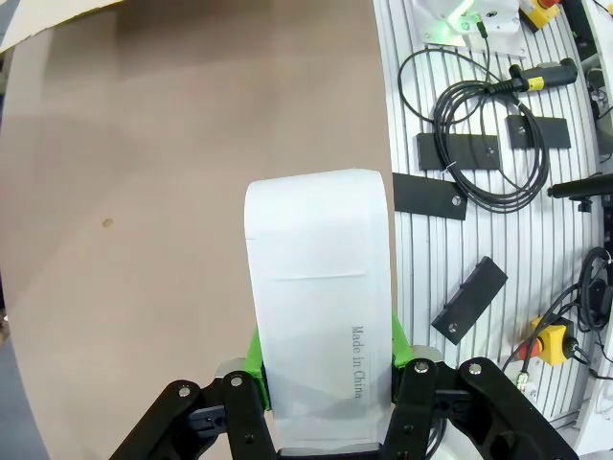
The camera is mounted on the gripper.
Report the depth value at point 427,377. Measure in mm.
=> 99 mm
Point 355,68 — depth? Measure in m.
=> 0.390 m
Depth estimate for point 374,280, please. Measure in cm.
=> 10.7 cm
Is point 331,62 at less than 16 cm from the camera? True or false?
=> false
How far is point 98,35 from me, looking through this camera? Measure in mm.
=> 385 mm
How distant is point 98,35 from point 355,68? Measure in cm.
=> 37.8 cm
